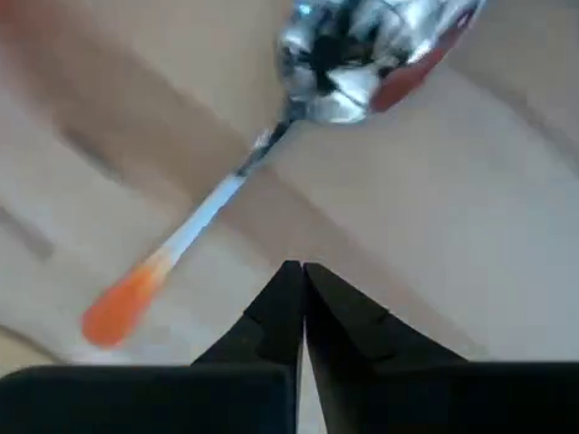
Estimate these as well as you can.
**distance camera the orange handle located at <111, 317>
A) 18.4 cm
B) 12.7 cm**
A) 18.4 cm

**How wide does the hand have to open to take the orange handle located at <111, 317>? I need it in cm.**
1.9 cm

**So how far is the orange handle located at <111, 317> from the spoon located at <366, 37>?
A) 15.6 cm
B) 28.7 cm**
A) 15.6 cm

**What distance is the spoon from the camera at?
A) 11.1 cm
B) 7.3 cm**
A) 11.1 cm

